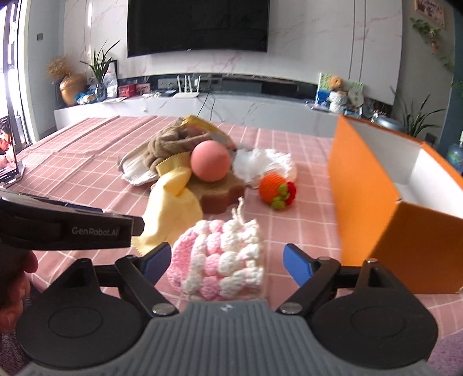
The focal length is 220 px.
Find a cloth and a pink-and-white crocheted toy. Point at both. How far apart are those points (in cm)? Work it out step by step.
Cloth: pixel (172, 210), depth ≈ 22.9 cm
Pink-and-white crocheted toy: pixel (216, 263), depth ≈ 17.4 cm
Offset in the image plane ≈ 6.4 cm
Depth offset = 22.9 - 17.4 = 5.5 cm
Distance = √(offset in the image plane² + depth offset²) = √(6.4² + 5.5²) = 8.4 cm
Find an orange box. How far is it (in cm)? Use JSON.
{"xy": [398, 195], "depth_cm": 12.4}
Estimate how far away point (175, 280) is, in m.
0.176
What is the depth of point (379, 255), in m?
0.149
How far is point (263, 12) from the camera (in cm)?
115.9
